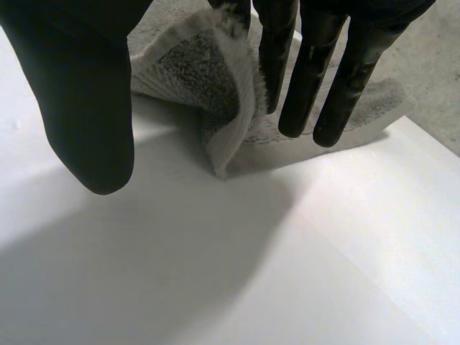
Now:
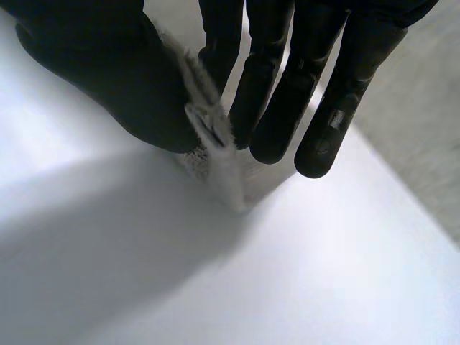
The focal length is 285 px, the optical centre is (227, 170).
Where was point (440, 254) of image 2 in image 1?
out of view
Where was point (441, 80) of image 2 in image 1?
[440, 13]
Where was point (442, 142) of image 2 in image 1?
[449, 71]
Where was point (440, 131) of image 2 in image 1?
[446, 61]
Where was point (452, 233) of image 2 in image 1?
out of view
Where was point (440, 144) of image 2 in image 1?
[448, 73]
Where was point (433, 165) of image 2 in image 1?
[445, 94]
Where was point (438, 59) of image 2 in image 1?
out of view
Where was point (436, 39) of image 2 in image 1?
out of view
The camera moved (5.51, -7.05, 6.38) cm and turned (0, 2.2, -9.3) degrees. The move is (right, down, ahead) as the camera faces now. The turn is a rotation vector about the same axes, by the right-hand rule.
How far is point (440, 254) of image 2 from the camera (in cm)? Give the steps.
Same point in image 1: out of view, so can't triangulate
Estimated depth ~ 46.7 cm
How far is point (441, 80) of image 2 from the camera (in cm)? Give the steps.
Same point in image 1: (440, 13)
Lens distortion: small
Without the rotation = (440, 13) rotated by (0, -2.2, 9.3) degrees = (445, 52)
Parallax in y = 52 - 80 = -28 px
Pixels from centre = 52 - 170 = -118 px
Depth = (focal length * move down - pixels from centre * move ahead) / parallax = (285 * (-7.05) - (-118) * 6.38) / (-28) = (-2009.25 - (-752.84)) / (-28) = -1256.41 / (-28) = 44.9 cm
